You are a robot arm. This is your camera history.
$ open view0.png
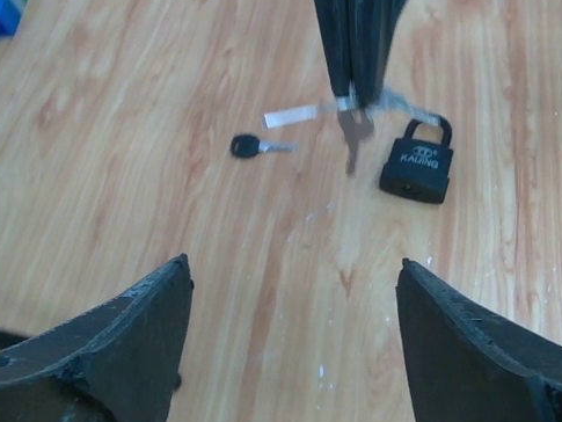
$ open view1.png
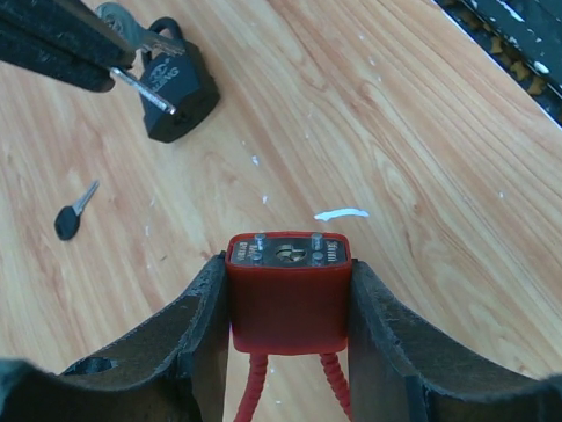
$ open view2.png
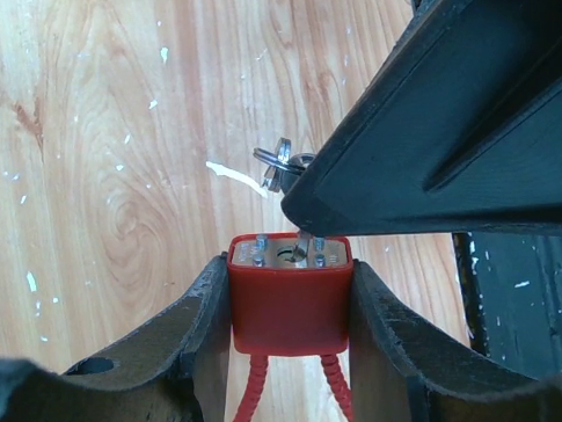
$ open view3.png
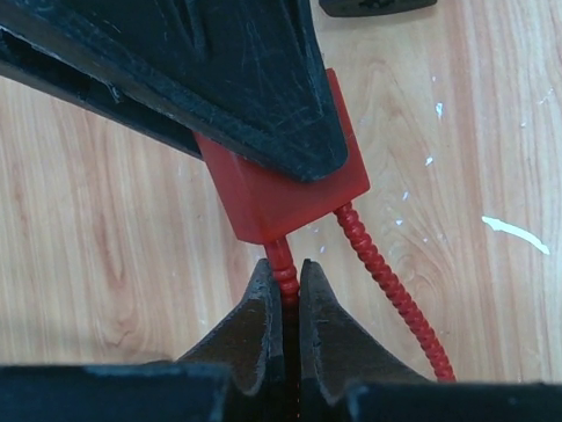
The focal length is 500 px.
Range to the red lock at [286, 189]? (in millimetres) about 107 mm
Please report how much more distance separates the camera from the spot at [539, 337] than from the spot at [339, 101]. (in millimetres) about 126 mm
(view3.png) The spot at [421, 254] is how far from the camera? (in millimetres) about 256 mm
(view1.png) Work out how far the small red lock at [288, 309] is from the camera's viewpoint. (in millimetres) about 133 mm
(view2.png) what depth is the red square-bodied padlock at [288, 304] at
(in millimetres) about 132 mm
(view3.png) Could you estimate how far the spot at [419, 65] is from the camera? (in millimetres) about 253 mm
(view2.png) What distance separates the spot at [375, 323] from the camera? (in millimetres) about 98 mm
